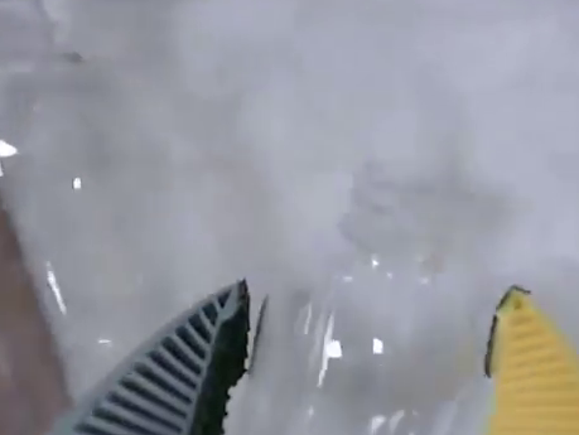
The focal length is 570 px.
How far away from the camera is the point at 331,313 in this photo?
15.4 cm

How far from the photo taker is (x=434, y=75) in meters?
0.13

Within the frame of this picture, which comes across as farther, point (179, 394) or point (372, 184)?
point (372, 184)

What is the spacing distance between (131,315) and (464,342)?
0.300ft

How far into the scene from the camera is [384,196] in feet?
0.46

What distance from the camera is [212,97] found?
0.13 metres

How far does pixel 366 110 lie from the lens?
0.13 meters

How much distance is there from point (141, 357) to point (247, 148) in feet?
0.18

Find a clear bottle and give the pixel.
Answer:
[382, 320]

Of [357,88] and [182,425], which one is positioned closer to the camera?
[182,425]

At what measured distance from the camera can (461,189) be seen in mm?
137

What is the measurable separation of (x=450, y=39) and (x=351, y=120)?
2.8cm

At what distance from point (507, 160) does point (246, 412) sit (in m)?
0.10

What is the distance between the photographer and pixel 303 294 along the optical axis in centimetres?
15.3

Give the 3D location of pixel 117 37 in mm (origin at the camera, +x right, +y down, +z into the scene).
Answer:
(-39, -41, 130)

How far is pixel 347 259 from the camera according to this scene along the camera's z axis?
0.483 feet

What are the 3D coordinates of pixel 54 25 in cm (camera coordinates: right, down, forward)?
(-5.4, -4.4, 13.1)

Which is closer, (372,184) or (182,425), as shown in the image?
(182,425)
